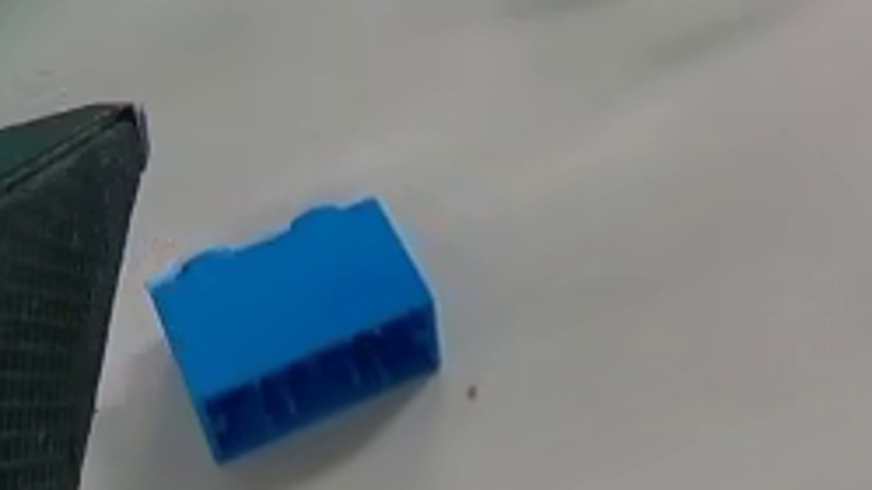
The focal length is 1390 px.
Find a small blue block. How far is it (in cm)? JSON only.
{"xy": [299, 323], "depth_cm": 17.3}
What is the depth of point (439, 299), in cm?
19.4
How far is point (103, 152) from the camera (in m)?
0.096
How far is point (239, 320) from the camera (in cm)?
17.4
